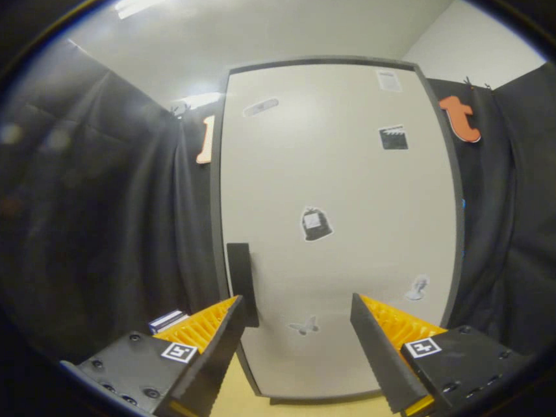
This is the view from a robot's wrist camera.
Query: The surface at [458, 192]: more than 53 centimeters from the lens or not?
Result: nope
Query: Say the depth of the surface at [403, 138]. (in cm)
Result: 24.9 centimeters
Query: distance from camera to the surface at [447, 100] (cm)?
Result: 57.4 centimeters
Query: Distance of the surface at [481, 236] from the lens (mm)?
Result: 547 millimeters
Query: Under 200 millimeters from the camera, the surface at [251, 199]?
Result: nope
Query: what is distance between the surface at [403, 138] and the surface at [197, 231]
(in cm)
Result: 85.1 centimeters
